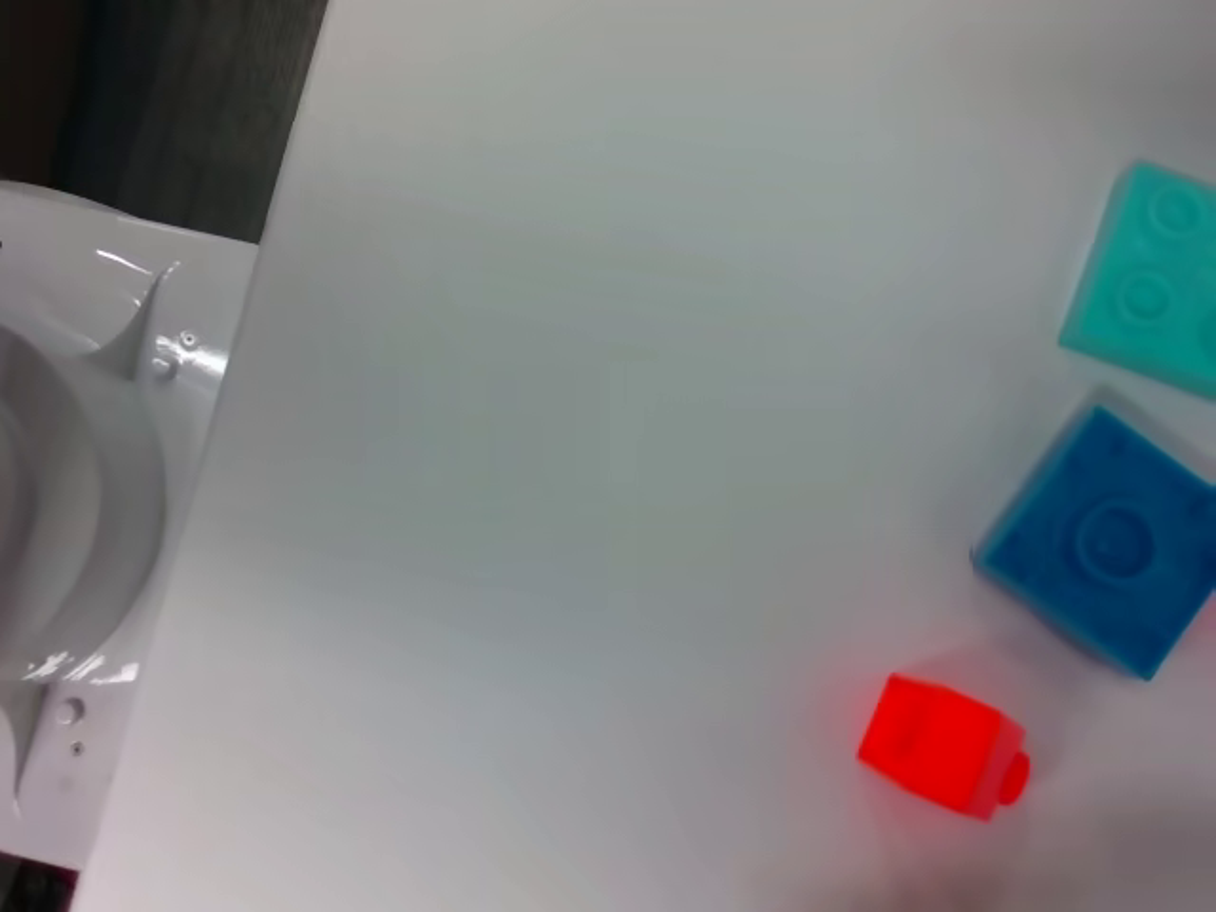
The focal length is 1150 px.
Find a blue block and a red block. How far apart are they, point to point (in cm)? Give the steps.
Blue block: at (1099, 561), depth ≈ 18.5 cm
Red block: at (941, 747), depth ≈ 16.2 cm
Offset across the image ≈ 4.0 cm
Depth offset = 18.5 − 16.2 = 2.3 cm
Total distance = √(offset across the image² + depth offset²) = √(4.0² + 2.3²) = 4.6 cm
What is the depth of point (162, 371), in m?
0.685
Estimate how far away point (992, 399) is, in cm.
19.8
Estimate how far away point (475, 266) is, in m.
0.202
